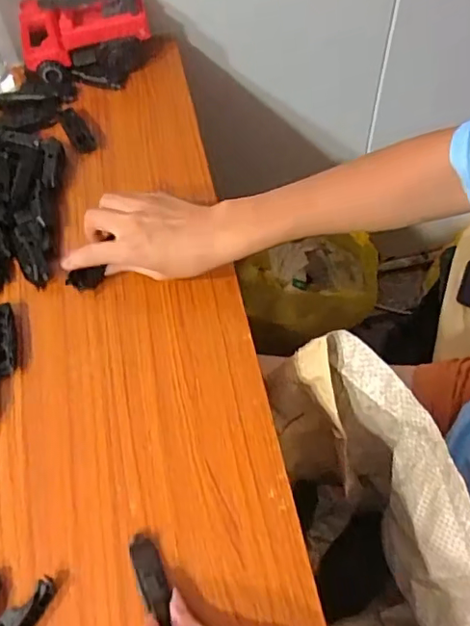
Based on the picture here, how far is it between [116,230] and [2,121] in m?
0.26

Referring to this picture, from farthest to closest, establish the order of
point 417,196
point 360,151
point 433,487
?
point 360,151 → point 433,487 → point 417,196

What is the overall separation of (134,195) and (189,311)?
0.361 ft

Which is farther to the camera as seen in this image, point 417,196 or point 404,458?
point 404,458

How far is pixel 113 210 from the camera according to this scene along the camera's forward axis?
17.51 inches

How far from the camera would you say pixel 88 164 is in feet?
1.83

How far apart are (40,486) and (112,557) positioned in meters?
0.07

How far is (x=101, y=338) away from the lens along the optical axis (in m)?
0.46

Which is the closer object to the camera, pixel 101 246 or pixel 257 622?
pixel 257 622

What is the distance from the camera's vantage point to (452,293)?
2.649 ft

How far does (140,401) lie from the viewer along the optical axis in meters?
0.43

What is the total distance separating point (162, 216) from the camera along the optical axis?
428mm

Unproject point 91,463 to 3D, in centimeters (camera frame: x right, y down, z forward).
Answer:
(-10.9, 11.2, 40.6)

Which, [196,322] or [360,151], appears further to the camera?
[360,151]

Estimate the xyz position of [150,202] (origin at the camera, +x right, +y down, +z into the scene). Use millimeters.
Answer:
(-70, -91, 436)

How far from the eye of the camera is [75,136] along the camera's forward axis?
56.4 cm

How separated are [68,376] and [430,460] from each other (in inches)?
12.06

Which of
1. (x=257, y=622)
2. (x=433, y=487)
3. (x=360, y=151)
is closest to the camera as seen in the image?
(x=257, y=622)

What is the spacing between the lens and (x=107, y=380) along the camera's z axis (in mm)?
441

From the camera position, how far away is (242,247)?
1.399ft

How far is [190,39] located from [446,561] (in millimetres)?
623

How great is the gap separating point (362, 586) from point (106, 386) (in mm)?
426

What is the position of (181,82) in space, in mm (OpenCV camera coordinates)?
(-62, -264, 602)
